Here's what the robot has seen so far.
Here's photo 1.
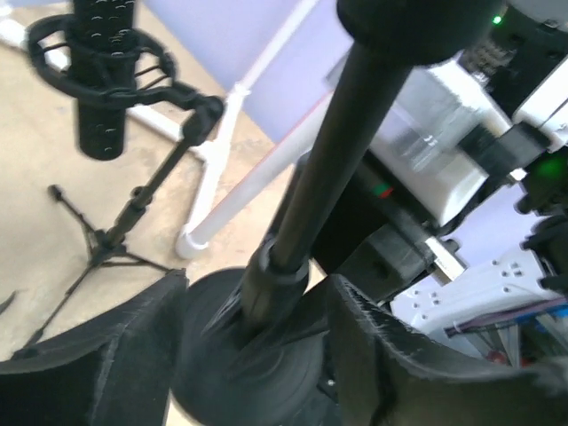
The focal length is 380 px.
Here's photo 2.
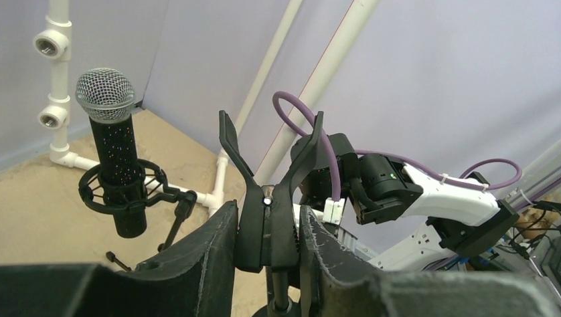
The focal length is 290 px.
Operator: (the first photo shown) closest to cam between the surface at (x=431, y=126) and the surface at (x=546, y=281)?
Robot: The surface at (x=431, y=126)
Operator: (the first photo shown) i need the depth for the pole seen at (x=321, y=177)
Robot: About 9 cm
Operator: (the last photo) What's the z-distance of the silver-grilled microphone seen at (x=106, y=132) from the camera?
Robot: About 30 cm
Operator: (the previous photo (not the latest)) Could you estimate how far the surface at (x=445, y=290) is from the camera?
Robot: About 49 cm
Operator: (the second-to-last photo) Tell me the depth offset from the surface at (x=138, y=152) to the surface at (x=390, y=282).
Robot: About -45 cm
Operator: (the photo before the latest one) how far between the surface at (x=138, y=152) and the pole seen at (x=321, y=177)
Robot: About 56 cm
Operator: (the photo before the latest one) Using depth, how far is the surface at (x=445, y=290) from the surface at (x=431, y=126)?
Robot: About 44 cm
